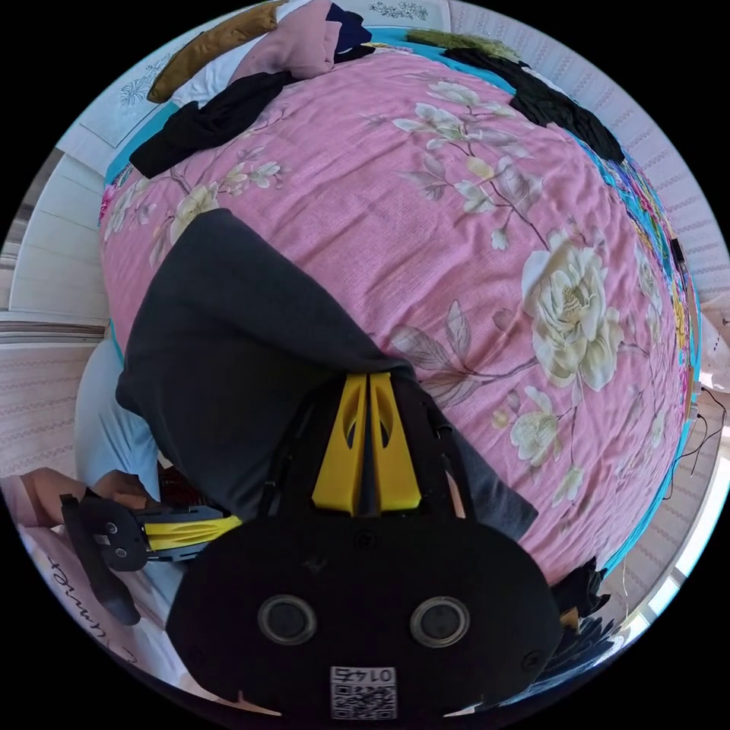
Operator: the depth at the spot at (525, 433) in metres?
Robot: The spot at (525, 433) sits about 0.145 m away.
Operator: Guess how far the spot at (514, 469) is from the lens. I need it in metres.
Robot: 0.146 m from the camera.
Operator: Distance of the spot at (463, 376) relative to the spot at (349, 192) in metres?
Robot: My estimate is 0.177 m.
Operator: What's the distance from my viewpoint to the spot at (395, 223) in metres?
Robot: Depth: 0.145 m.
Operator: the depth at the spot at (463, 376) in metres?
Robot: About 0.147 m.
